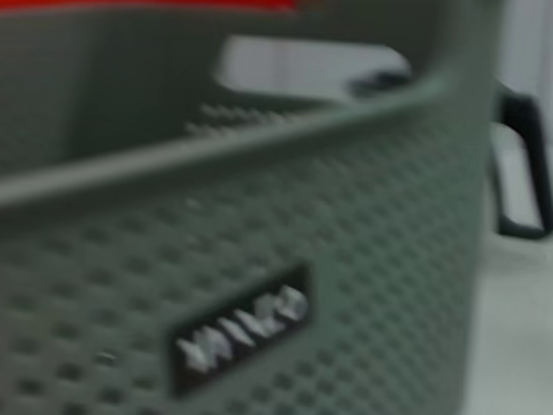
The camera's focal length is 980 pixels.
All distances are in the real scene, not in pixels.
From pixel (492, 60) to pixel (270, 103) it is 150 millimeters.
Relative to the camera, pixel (520, 129) sits at a depth of 583 millimeters.
The depth at pixel (483, 200) is 380 millimeters.
